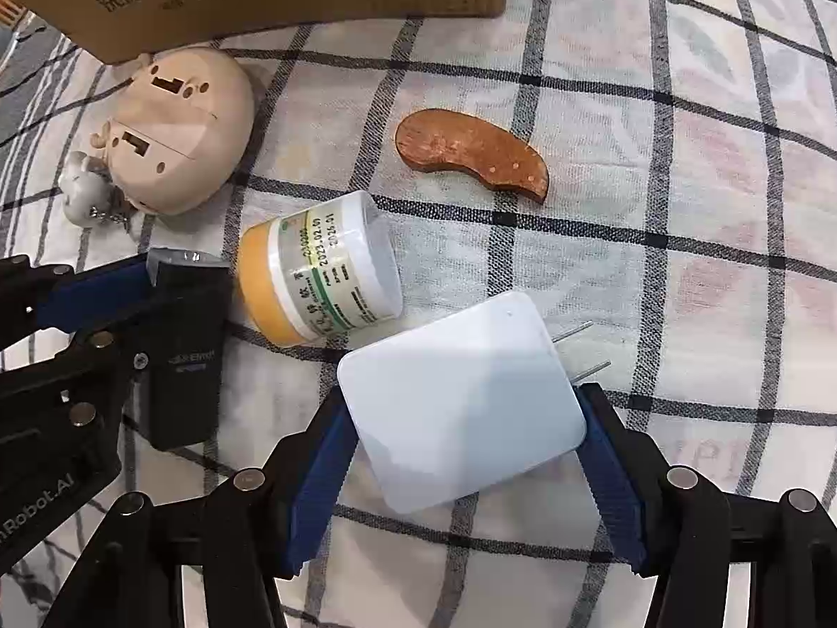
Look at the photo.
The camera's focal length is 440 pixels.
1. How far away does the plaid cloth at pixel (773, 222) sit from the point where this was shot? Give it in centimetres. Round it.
14 centimetres.
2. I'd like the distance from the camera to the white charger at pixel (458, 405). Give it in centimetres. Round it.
10 centimetres.
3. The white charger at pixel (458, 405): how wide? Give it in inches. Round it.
2 inches.
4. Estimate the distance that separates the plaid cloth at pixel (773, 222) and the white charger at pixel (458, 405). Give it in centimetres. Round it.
14 centimetres.
